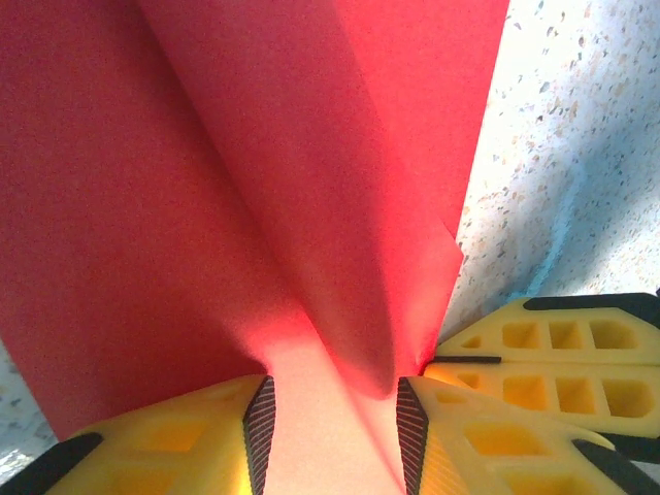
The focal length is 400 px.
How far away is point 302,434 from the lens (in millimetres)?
104

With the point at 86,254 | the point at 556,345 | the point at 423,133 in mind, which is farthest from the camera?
the point at 556,345

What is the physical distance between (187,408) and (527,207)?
11.0 cm

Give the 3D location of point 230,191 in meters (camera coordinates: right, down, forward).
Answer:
(-0.016, -0.009, 0.065)

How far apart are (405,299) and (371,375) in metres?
0.022

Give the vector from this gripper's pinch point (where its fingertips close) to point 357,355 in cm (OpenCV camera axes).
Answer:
(0.5, -0.8, 0.5)

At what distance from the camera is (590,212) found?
153 mm

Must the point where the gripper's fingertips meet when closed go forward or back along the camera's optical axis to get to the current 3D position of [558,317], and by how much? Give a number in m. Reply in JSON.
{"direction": "forward", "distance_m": 0.029}

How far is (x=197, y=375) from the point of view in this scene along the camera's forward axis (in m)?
0.077

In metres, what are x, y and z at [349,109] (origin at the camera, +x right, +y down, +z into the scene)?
(0.003, -0.023, 0.069)

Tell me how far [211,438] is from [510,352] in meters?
0.092

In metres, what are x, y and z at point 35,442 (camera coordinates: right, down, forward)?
(-0.050, 0.033, 0.067)

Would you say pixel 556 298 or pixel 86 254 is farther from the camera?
pixel 556 298

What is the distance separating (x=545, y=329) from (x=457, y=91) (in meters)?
0.078

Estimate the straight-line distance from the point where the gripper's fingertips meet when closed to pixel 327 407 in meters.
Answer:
0.013

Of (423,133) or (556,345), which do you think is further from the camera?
(556,345)

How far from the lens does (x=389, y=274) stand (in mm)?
93

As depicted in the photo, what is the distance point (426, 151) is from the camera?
8.5cm

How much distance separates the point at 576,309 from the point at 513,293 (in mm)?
26

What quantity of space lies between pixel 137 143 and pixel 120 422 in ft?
0.149

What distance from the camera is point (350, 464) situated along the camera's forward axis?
0.125 metres

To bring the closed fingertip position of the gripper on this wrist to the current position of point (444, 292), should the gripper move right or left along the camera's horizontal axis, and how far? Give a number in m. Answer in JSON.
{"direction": "right", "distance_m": 0.031}

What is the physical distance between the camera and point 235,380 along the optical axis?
8.3 cm

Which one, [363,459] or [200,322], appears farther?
[363,459]

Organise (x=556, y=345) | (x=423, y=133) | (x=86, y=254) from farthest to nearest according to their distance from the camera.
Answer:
1. (x=556, y=345)
2. (x=423, y=133)
3. (x=86, y=254)

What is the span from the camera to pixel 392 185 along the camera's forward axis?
82 mm

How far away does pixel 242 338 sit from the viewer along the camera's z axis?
7.9 centimetres
